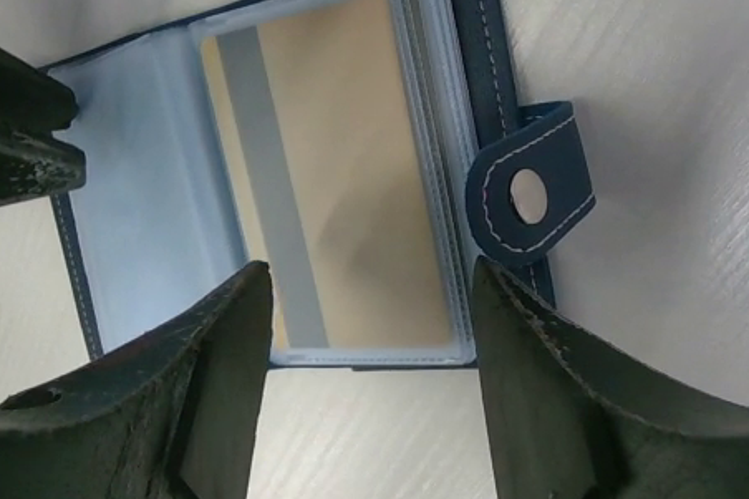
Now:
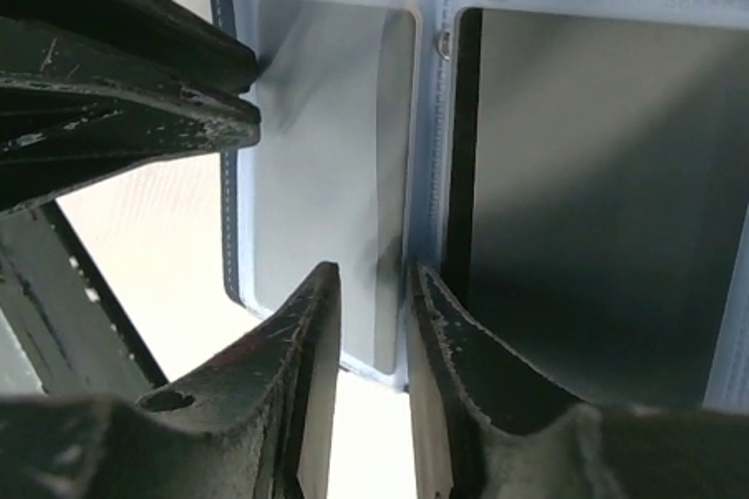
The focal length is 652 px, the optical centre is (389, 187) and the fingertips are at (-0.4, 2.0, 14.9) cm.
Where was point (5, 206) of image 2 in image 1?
out of view
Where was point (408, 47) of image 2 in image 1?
[177, 85]
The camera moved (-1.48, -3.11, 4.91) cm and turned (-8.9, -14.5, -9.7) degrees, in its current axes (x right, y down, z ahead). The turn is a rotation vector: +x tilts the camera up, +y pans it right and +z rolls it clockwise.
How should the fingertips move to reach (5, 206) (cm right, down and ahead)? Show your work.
Same point in image 1: out of view, so can't triangulate
Depth ≈ 15.0 cm
Right of the camera = (x - centre x) × depth / focal length = (5 - 389) × 15.0 / 652 = -8.8 cm
Down from the camera = (y - centre y) × depth / focal length = (206 - 187) × 15.0 / 652 = 0.4 cm
Offset = (right, down, depth) - fingertips = (-8.8, 0.4, 15.0) - (-0.4, 2.0, 14.9) = (-8.4, -1.6, 0.1) cm
Between the fingers? no
